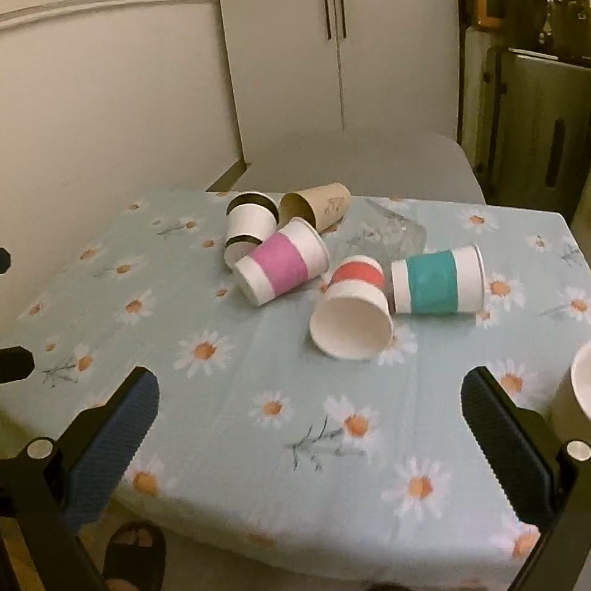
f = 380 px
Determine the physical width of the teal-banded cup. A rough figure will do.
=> 6cm.
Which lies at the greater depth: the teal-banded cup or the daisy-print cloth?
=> The teal-banded cup.
